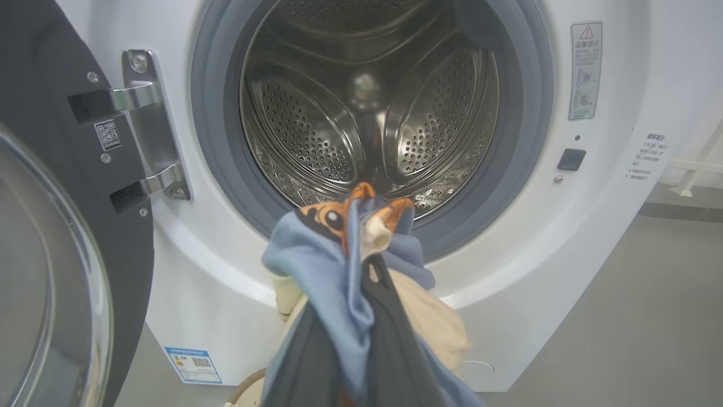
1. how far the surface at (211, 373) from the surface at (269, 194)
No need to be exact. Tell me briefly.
Close to 33 cm.
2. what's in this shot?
A gripper is holding some bunched-up fabric in front of an open front-loading machine with an empty metal drum.
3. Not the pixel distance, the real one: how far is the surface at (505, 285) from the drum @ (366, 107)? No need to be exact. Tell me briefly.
Around 38 cm.
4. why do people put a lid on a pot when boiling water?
The lid traps heat so the water boils faster.
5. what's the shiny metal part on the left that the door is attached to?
It's the door hinge.
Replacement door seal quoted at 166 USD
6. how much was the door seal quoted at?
166 USD
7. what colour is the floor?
The floor is grey.
